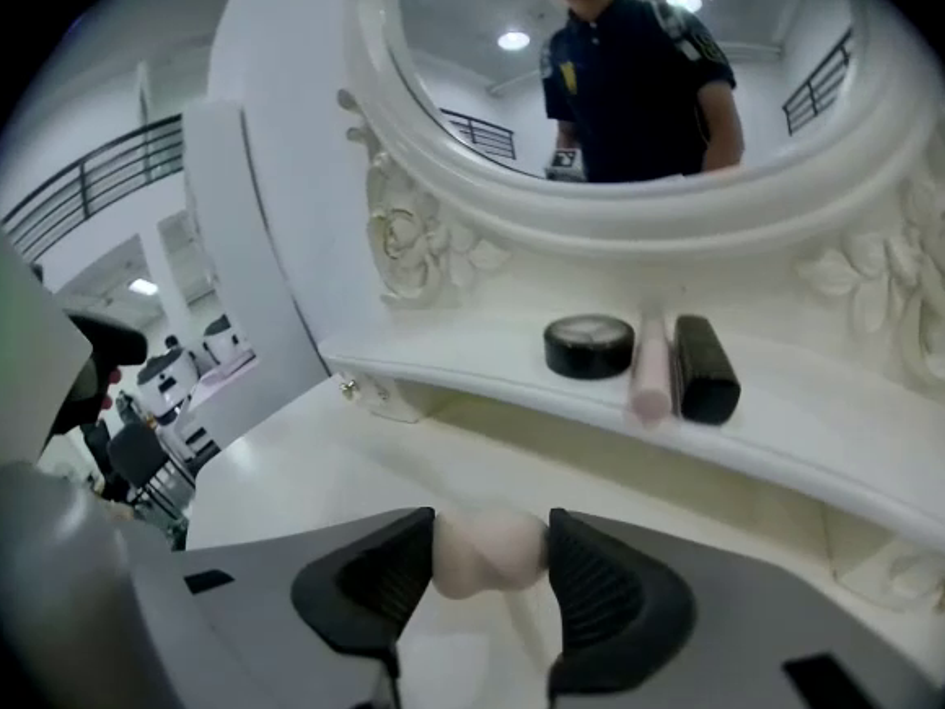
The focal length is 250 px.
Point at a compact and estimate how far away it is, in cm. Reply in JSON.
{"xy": [592, 346], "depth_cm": 11.7}
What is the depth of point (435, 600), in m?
0.12
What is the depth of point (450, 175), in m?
0.18
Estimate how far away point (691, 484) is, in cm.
15.0
